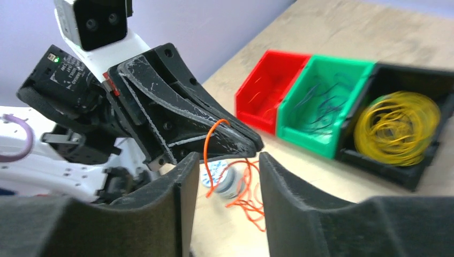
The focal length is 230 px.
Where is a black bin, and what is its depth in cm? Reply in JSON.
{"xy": [393, 77], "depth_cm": 39.6}
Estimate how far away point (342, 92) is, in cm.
48.4
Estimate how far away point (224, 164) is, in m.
0.458
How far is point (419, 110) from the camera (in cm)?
38.1
